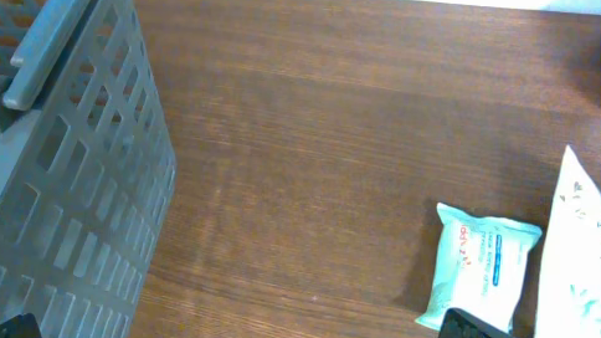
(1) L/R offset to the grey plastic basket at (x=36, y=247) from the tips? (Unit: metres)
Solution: left: 0.098 m
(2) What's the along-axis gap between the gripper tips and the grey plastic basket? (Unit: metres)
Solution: 0.088 m
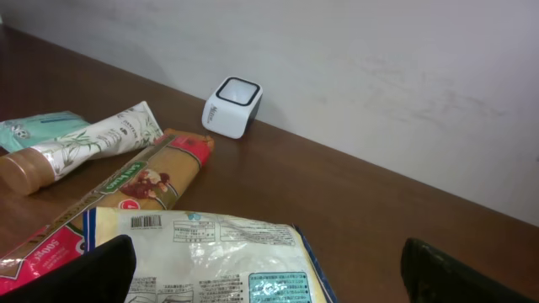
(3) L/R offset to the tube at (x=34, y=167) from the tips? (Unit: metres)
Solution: left: 0.253 m
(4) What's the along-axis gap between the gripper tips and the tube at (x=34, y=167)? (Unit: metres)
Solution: 0.186 m
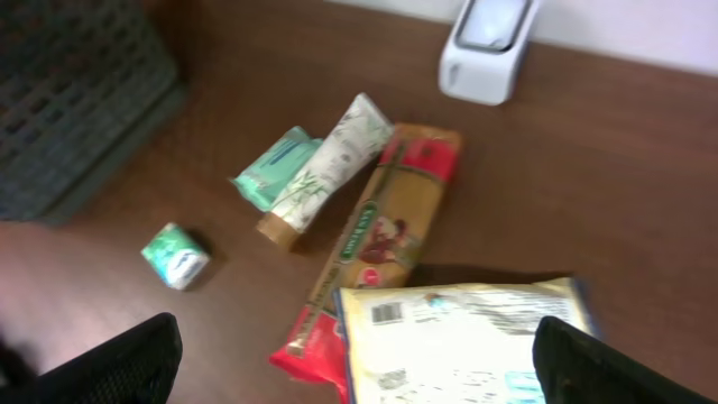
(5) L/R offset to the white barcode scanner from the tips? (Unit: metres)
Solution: right: 0.155 m
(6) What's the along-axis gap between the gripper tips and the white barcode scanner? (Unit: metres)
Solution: 0.408 m
